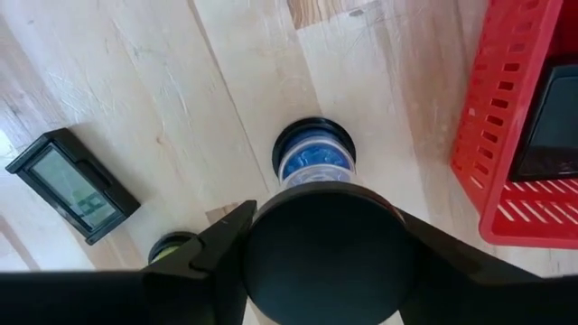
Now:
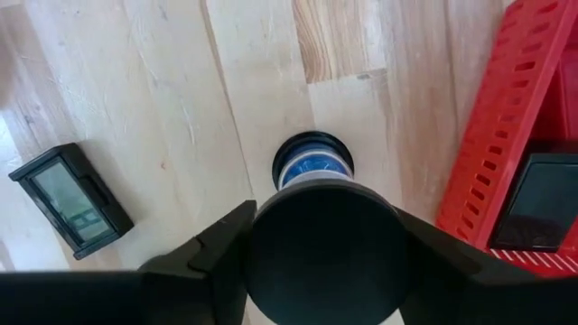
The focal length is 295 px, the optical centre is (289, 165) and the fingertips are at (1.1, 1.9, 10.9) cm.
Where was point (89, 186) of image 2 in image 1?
[87, 169]
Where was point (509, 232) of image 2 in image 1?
[531, 164]
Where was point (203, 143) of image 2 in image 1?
[196, 111]
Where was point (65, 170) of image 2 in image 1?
[60, 156]
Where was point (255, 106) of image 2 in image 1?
[244, 62]
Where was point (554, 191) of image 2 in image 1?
out of view
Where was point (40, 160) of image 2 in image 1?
[33, 149]
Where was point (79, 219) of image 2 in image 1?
[85, 205]
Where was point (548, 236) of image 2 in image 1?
[574, 161]
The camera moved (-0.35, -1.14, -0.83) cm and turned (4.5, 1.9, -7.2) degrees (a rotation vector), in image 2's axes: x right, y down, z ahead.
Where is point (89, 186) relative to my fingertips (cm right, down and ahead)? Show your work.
Same point in image 1: (87, 169)
Lens distortion: small
Without the rotation = (87, 169) rotated by (-4.5, -1.9, 7.2) degrees = (72, 166)
Shift in y = 166 - 186 = -20 px
Pixels from centre = 166 - 165 = 1 px
Depth = (focal length × move down - pixels from centre × move ahead) / shift = (295 × (-1.14) - 1 × (-0.83)) / (-20) = (-336.3 - (-0.83)) / (-20) = -335.47 / (-20) = 16.8 cm
Right of the camera = (x - centre x) × depth / focal length = (89 - 289) × 16.8 / 295 = -11.4 cm
Down from the camera = (y - centre y) × depth / focal length = (186 - 165) × 16.8 / 295 = 1.2 cm
From the fingertips = (right, down, depth) - fingertips = (-11.4, 1.2, 16.8) - (1.1, 1.9, 10.9) = (-12.5, -0.7, 5.9) cm
Between the fingers? no
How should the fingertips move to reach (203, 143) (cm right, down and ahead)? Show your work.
Same point in image 1: (196, 111)
Lens distortion: small
Without the rotation = (196, 111) rotated by (-4.5, -1.9, 7.2) degrees = (192, 122)
Shift in y = 122 - 143 = -21 px
Pixels from centre = 122 - 165 = -43 px
Depth = (focal length × move down - pixels from centre × move ahead) / shift = (295 × (-1.14) - (-43) × (-0.83)) / (-21) = (-336.3 - 35.69) / (-21) = -371.99 / (-21) = 17.7 cm
Right of the camera = (x - centre x) × depth / focal length = (203 - 289) × 17.7 / 295 = -5.2 cm
Down from the camera = (y - centre y) × depth / focal length = (143 - 165) × 17.7 / 295 = -1.3 cm
From the fingertips = (right, down, depth) - fingertips = (-5.2, -1.3, 17.7) - (1.1, 1.9, 10.9) = (-6.3, -3.2, 6.8) cm
Between the fingers? no
